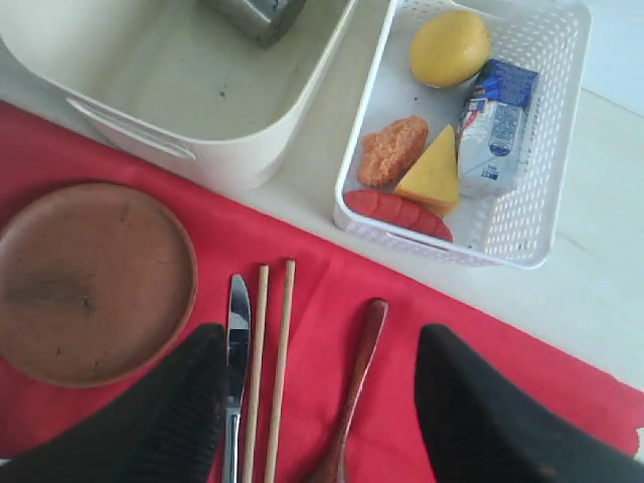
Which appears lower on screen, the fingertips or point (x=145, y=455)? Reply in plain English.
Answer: Point (x=145, y=455) is lower in the image.
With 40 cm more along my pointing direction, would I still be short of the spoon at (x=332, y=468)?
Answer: No
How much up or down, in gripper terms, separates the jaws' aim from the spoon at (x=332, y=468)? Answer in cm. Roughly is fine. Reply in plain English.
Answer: Move 22 cm down.
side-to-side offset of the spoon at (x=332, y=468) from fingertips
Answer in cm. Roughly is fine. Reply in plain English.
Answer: 1 cm right to line up with the spoon at (x=332, y=468).
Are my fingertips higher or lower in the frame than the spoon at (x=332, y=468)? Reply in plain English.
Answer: The fingertips are higher in the frame.
